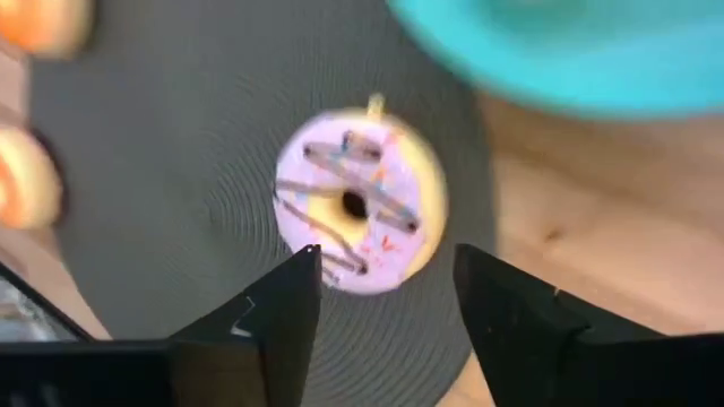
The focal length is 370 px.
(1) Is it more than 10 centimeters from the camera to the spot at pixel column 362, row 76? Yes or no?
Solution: Yes
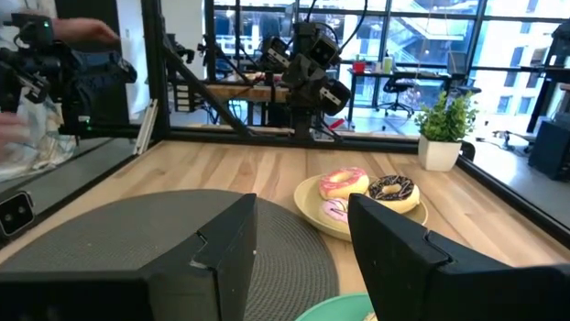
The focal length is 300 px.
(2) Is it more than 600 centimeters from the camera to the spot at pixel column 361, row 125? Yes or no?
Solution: No
